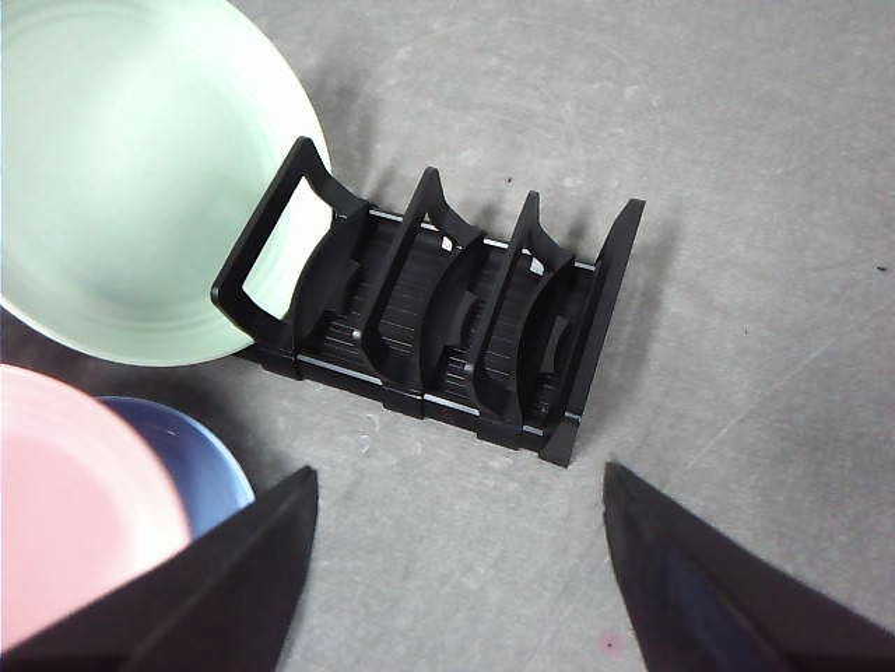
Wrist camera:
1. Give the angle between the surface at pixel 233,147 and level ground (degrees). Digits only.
55
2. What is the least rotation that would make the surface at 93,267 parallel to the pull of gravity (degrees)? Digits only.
39
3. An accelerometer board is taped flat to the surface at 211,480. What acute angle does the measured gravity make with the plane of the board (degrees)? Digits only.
56
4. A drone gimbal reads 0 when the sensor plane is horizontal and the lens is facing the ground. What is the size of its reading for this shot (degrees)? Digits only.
25
